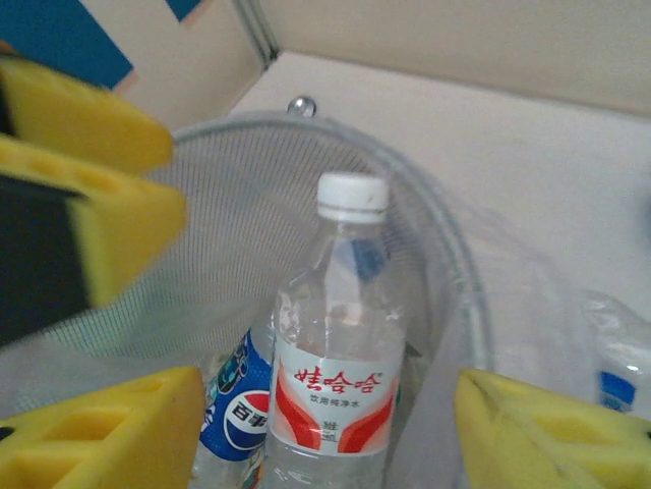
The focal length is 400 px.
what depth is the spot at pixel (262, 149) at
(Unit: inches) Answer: 9.3 inches
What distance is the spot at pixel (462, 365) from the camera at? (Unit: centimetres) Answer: 13.2 centimetres
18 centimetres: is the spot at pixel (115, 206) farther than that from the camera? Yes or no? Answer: no
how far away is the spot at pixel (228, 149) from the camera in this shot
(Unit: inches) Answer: 9.6 inches
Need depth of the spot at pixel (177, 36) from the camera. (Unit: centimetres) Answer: 65.2 centimetres
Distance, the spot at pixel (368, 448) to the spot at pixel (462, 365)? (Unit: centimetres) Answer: 7.4 centimetres
